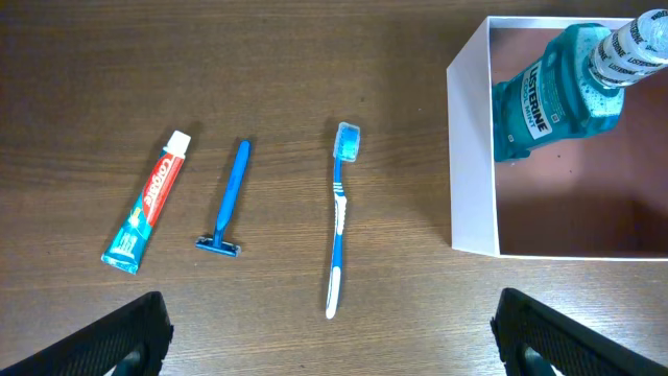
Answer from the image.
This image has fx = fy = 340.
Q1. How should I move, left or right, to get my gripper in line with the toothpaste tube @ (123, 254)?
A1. The toothpaste tube @ (123, 254)? left.

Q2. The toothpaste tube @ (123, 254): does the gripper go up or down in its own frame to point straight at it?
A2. It's down.

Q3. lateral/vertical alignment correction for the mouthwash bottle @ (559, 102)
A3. Shift it 156 mm right and 23 mm up.

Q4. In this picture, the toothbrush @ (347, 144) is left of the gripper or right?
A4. I'm going with right.

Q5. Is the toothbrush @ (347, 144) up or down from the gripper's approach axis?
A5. Go down.

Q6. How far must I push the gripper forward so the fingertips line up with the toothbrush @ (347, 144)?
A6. Something like 247 mm.

